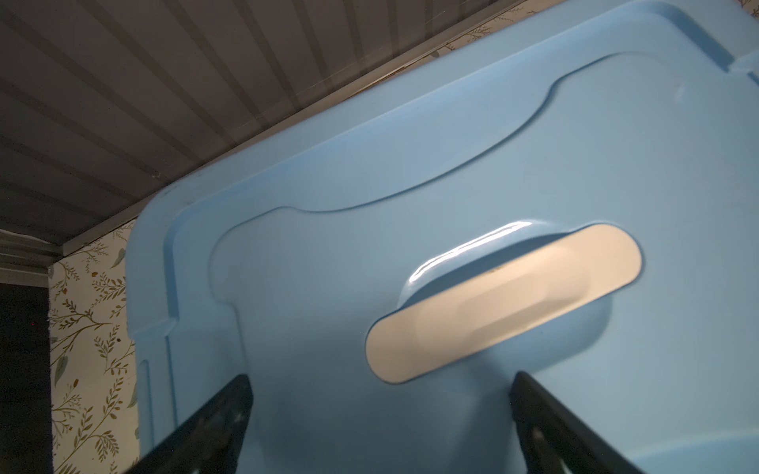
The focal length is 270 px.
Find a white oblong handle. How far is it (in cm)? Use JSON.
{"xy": [512, 298], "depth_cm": 10.6}
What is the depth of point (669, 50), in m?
0.129
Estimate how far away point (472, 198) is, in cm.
12.2
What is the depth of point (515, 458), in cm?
9.3
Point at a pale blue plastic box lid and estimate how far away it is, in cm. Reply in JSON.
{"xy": [586, 119], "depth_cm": 12.5}
